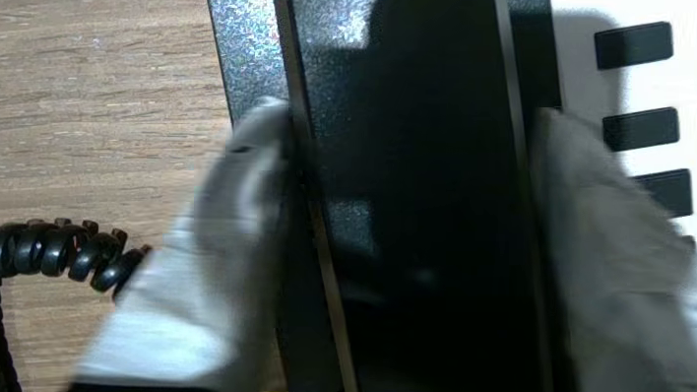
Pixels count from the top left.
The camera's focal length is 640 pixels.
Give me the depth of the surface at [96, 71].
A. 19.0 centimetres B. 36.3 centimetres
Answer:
A. 19.0 centimetres
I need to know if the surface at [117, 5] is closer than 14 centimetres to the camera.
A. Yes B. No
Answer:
B. No
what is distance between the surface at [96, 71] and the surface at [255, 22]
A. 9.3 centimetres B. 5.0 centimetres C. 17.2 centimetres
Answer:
A. 9.3 centimetres
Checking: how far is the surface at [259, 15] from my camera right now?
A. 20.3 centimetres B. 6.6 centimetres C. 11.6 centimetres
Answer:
C. 11.6 centimetres
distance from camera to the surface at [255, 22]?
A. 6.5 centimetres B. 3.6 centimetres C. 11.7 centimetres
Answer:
C. 11.7 centimetres
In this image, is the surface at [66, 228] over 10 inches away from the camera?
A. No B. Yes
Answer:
A. No
